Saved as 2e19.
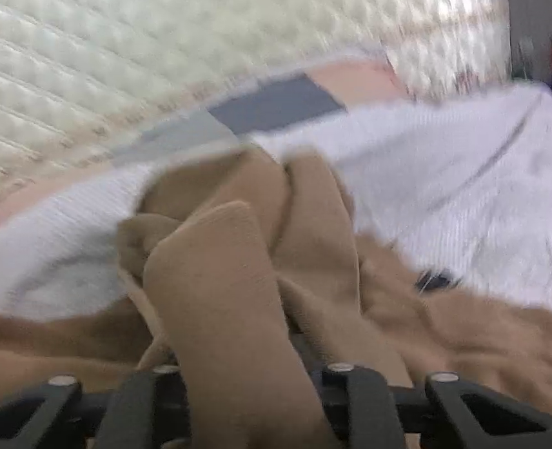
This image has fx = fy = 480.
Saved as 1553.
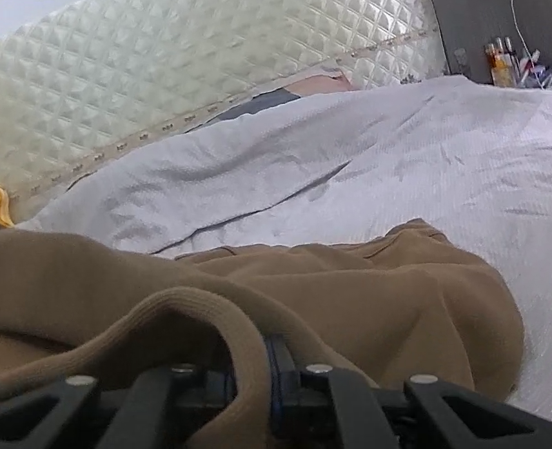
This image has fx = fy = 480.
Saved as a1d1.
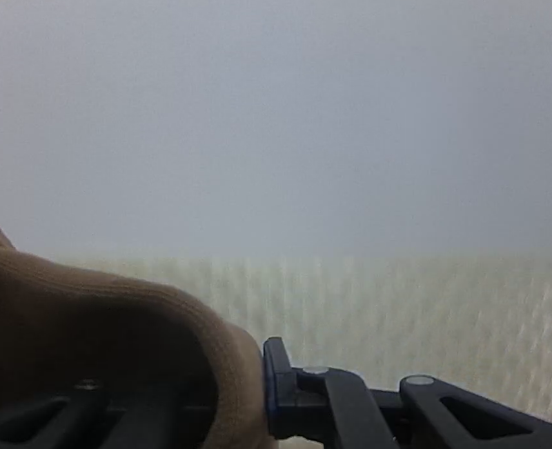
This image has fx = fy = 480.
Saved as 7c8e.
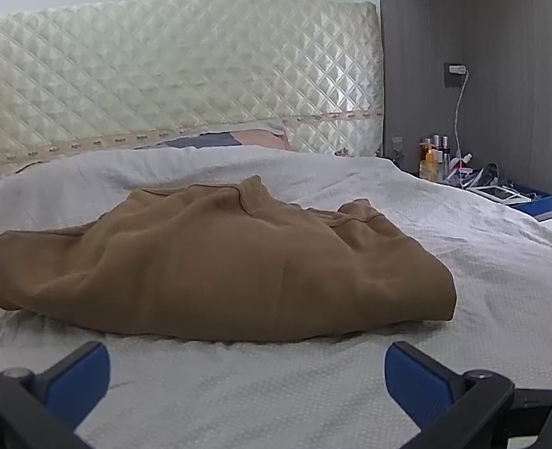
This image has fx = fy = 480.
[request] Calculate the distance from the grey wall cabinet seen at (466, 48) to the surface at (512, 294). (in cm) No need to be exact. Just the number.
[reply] 128
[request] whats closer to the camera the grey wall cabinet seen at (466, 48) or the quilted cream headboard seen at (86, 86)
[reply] quilted cream headboard
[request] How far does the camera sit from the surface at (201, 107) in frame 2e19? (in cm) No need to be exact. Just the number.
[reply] 80
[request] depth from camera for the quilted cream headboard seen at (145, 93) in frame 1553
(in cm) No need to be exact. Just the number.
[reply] 108
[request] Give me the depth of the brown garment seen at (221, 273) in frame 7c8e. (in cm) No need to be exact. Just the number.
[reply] 53
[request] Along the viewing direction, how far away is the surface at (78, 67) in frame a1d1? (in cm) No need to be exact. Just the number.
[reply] 105
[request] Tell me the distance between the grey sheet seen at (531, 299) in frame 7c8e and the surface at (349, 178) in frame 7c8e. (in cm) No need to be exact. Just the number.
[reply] 57
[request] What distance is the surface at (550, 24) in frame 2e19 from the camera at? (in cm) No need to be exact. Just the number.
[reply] 100
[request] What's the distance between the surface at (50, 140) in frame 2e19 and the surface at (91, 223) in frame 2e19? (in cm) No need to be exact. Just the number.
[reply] 39
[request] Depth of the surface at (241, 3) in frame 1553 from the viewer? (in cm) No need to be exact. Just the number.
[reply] 111
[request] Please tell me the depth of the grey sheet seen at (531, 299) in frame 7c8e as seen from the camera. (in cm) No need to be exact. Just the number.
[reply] 61
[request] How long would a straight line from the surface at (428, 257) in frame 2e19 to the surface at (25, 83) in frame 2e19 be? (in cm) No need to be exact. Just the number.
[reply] 68
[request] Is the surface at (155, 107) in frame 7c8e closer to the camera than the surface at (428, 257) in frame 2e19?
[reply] no
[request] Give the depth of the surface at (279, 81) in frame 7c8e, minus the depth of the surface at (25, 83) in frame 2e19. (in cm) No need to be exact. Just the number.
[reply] 62
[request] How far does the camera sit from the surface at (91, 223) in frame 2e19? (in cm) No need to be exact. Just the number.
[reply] 45
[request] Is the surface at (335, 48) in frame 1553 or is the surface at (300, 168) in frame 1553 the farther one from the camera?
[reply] surface at (335, 48) in frame 1553
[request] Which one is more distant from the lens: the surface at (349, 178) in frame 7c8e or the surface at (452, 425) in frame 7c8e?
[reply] surface at (349, 178) in frame 7c8e
